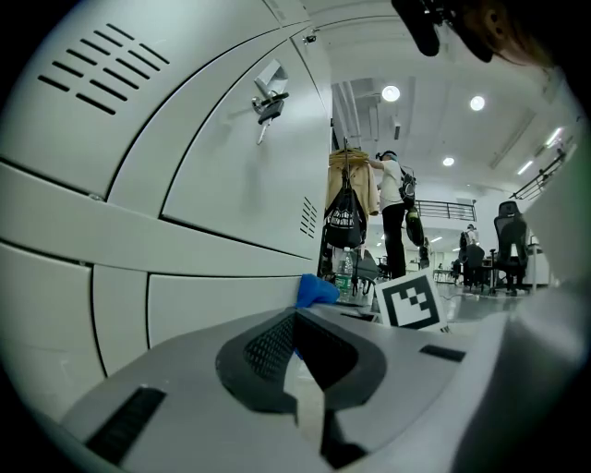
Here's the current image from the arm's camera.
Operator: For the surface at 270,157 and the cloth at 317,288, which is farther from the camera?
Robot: cloth at 317,288
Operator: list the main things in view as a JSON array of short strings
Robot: ["gripper jaws", "square black and white marker", "locker doors", "keys in a lock", "hanging tan garment", "black drawstring bag", "blue object", "standing person", "office chairs", "ceiling lights", "railing"]
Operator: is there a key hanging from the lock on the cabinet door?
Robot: Yes, there's a key hanging from the lock on the cabinet door.
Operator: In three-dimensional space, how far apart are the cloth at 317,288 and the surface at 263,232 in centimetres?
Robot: 12.8
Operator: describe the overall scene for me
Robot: It's a fisheye view from a gripper held close to a bank of pale metal lockers, in a bright white office-like room. Further back, a person stands near some hanging clothes and a bag, with office chairs and desks off to the right. Round lights and strip lights are on overhead.
